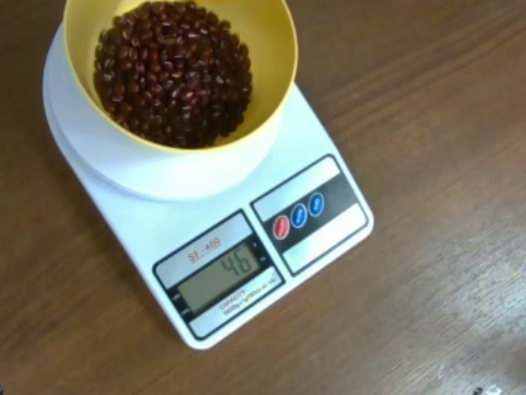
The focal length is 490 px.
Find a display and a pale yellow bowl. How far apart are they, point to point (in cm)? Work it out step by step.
Display: pixel (234, 267), depth ≈ 30.8 cm
Pale yellow bowl: pixel (255, 11), depth ≈ 28.0 cm
Offset in the image plane ≈ 14.9 cm
Depth offset = 30.8 - 28.0 = 2.8 cm
Total distance = sqrt(offset in the image plane^2 + depth offset^2) = sqrt(14.9^2 + 2.8^2) = 15.2 cm
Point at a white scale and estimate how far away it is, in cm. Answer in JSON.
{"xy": [231, 225], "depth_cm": 30.8}
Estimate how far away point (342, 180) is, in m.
0.329
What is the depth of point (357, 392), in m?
0.336
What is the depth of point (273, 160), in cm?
31.7
